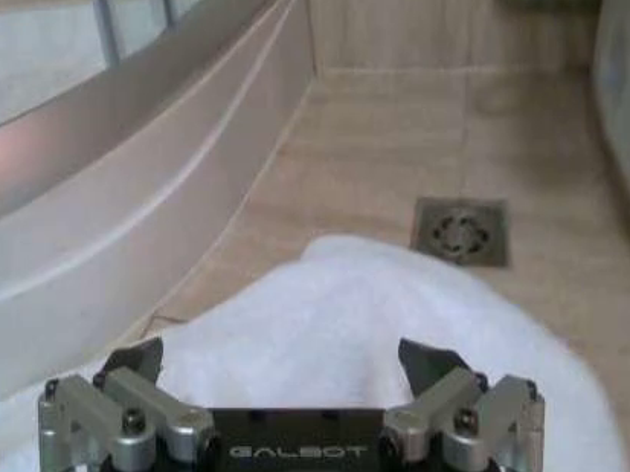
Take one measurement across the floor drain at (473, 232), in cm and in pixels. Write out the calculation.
True size ~ 10.5 cm
Opposite edges: (413, 230), (507, 234)
Apparent size = sqrt((507 - 413)**2 + (234 - 230)**2) = 94 px
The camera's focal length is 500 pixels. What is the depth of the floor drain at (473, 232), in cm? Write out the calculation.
Distance = focal length * true size / apparent size = 500 * 10.5 / 94 = 55.9 cm
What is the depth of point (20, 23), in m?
1.09
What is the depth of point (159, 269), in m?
0.55
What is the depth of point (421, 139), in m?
0.74
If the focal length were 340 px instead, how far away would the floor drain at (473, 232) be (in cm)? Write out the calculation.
Distance = focal length * true size / apparent size = 340 * 10.5 / 94 = 38.0 cm
